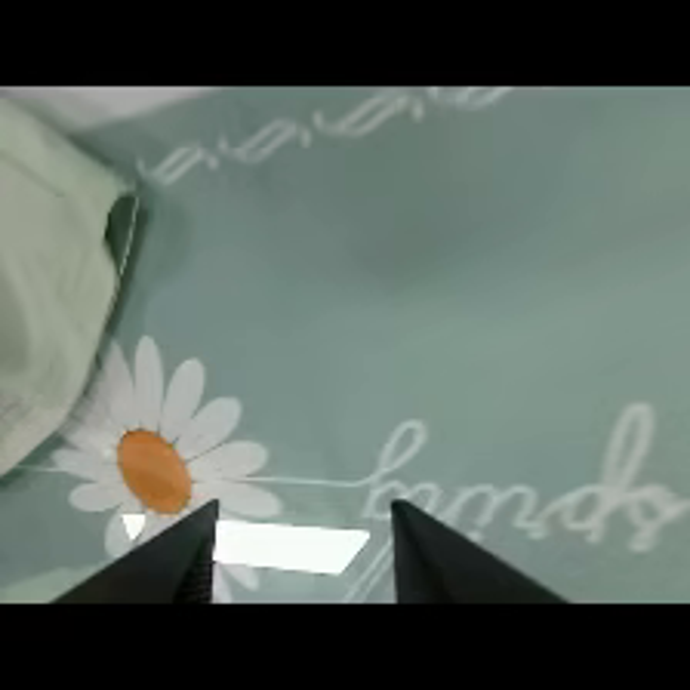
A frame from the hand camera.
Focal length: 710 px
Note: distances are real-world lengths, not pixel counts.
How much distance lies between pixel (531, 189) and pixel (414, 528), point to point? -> I'd say 9.8 cm.
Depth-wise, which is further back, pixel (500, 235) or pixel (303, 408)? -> Pixel (303, 408) is the more distant one.
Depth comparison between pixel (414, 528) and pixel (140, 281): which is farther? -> Pixel (140, 281).
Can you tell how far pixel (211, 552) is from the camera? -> 17.9 cm from the camera.
